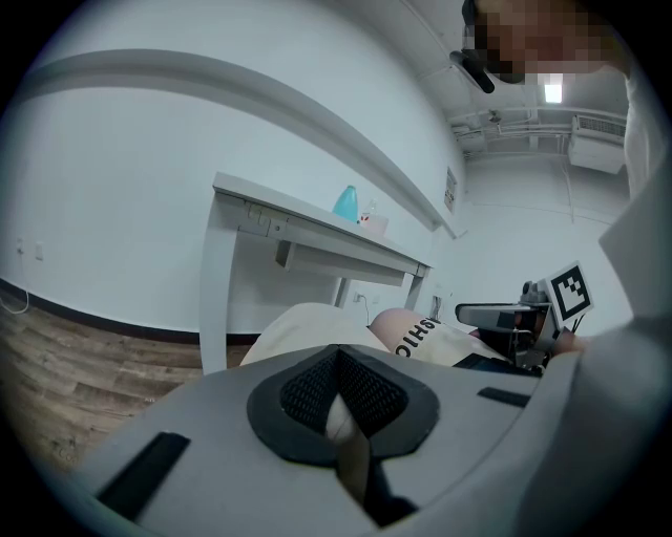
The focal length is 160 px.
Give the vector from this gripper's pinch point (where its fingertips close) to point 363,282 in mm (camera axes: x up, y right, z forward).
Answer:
(-69, 215, 1220)

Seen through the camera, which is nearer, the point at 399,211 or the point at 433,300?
the point at 399,211

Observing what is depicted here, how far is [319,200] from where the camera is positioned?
961 mm

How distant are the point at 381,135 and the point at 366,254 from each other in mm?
1093

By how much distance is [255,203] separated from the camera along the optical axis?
0.241 meters

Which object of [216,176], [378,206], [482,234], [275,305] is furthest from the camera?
[482,234]

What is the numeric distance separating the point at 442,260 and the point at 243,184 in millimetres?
2659

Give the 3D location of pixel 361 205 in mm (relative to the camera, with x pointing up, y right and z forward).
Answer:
(485, 184, 1157)

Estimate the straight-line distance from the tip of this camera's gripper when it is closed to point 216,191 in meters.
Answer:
0.279

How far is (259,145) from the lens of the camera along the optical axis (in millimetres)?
687

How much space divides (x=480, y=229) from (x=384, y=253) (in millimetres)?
2626

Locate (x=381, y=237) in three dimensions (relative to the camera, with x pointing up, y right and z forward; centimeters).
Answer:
(8.1, 11.6, 40.6)

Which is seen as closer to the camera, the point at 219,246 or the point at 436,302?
the point at 219,246

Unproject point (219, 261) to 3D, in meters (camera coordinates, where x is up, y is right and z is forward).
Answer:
(0.011, -0.196, 0.229)

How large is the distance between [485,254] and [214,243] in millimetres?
2927

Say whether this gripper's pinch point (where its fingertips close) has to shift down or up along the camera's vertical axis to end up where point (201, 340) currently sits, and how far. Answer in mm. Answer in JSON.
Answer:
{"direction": "down", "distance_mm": 81}

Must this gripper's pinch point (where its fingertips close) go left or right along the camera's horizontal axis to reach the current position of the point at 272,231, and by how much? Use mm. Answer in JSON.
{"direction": "left", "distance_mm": 126}

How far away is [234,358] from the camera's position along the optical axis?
0.717m

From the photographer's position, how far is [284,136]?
740 millimetres

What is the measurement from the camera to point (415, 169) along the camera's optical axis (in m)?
1.230

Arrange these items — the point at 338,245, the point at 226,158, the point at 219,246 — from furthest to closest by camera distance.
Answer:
the point at 226,158, the point at 338,245, the point at 219,246

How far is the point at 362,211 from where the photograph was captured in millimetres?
1173

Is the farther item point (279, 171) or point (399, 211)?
point (399, 211)

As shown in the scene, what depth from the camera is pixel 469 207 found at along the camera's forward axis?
2.089 m

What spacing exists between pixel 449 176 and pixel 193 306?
2.941 meters

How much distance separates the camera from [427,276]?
0.678 metres

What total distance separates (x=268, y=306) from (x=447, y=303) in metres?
2.523
